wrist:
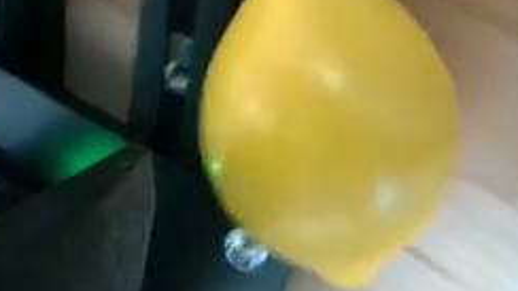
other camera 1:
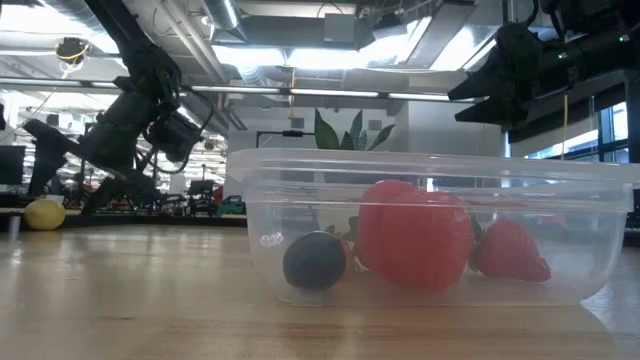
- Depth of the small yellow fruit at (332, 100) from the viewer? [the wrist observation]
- 10.8 centimetres
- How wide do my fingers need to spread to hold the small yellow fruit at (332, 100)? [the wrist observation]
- 4.9 centimetres
